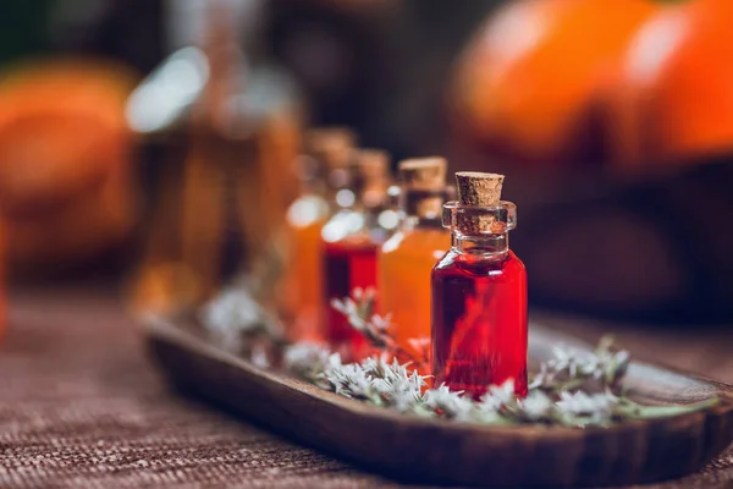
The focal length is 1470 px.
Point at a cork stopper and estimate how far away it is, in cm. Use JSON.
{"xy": [479, 197], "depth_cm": 31.4}
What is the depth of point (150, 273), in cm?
55.5
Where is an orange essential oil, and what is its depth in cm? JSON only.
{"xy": [413, 251], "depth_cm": 34.3}
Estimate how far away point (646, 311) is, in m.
0.507
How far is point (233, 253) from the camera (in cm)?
54.8
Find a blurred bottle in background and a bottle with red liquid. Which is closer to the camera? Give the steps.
Blurred bottle in background: at (309, 227), depth ≈ 42.9 cm
Bottle with red liquid: at (478, 292), depth ≈ 31.3 cm
Comparison: 31.3 < 42.9
Closer to the camera: bottle with red liquid
